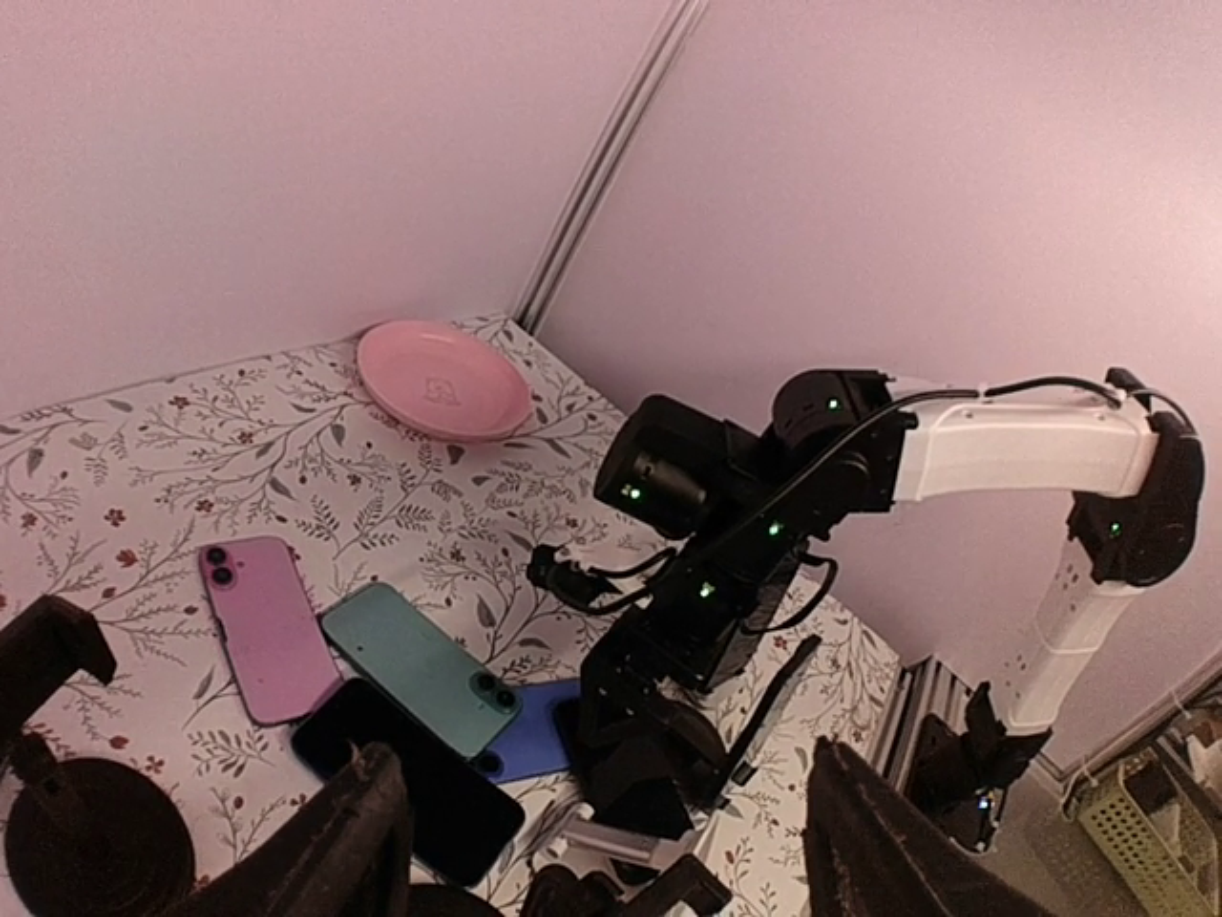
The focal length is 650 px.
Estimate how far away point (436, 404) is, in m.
0.67
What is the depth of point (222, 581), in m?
0.40
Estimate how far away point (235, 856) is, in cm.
27.5
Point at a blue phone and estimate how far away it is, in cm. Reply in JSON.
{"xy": [527, 749], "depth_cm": 41.9}
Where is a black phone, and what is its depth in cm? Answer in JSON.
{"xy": [468, 816], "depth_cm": 35.4}
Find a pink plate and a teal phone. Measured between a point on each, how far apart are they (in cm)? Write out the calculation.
Pink plate: at (440, 381), depth: about 70.4 cm
Teal phone: at (384, 635), depth: about 43.1 cm
Difference across the image: about 20.9 cm
Depth difference = 70.4 - 43.1 = 27.3 cm
Straight-line distance = sqrt(difference across the image^2 + depth difference^2) = sqrt(20.9^2 + 27.3^2) = 34.4 cm
